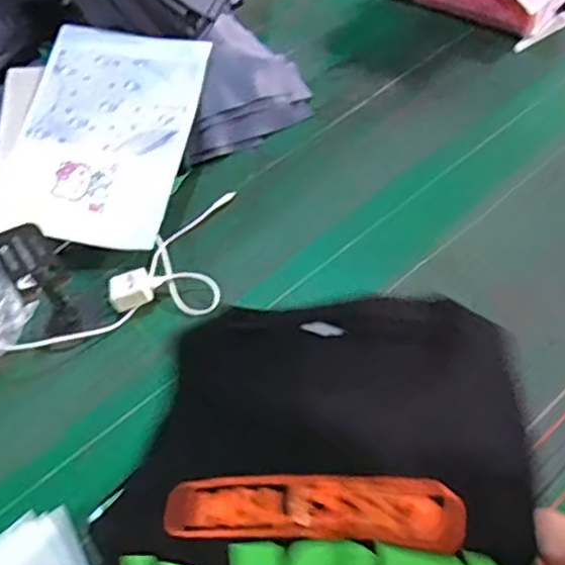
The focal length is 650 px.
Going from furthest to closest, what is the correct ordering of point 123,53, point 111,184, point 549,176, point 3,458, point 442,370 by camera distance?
point 123,53
point 111,184
point 549,176
point 3,458
point 442,370

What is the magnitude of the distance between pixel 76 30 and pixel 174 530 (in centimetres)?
84.7

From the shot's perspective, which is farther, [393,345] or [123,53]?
[123,53]

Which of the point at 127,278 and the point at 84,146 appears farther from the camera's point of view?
the point at 84,146

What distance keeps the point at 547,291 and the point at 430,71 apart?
42.9cm

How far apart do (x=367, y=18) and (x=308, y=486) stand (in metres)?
0.963

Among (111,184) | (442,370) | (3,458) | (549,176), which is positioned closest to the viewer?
(442,370)

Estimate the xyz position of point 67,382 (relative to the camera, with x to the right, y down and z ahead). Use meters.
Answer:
(-0.238, 0.112, 0.728)

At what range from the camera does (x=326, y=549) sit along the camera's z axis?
0.310m

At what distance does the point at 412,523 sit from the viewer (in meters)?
0.296

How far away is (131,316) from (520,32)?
0.730 metres

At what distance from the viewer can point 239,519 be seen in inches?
12.72

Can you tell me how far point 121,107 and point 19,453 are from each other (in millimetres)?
485

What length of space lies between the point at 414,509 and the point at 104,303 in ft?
1.869

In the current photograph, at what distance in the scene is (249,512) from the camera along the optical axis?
1.055 feet

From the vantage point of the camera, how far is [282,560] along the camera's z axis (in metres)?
0.312

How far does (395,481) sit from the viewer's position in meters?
0.305

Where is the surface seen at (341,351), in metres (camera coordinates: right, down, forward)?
(0.034, 0.039, 0.366)

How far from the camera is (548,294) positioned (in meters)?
0.747

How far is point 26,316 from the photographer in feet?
2.625

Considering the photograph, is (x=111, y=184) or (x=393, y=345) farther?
(x=111, y=184)

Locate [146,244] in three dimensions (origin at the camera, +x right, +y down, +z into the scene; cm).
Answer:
(-16.7, -4.7, 81.1)

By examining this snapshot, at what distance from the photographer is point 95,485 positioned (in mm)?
649
